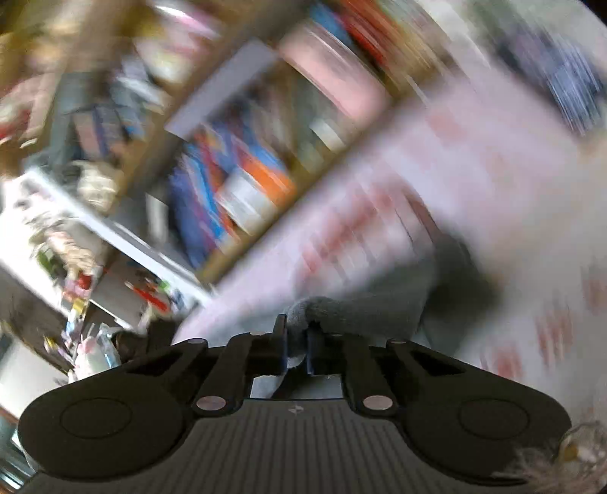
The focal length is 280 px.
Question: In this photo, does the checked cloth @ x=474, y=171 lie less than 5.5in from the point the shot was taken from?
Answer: No.

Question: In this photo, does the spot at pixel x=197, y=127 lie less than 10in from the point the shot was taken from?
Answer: No.

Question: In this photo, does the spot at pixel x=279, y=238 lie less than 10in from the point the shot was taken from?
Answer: No.

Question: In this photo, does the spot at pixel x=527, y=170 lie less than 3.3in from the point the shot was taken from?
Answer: No.

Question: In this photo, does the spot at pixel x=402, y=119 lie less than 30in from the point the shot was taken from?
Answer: Yes.

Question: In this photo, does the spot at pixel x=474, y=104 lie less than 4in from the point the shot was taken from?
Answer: No.

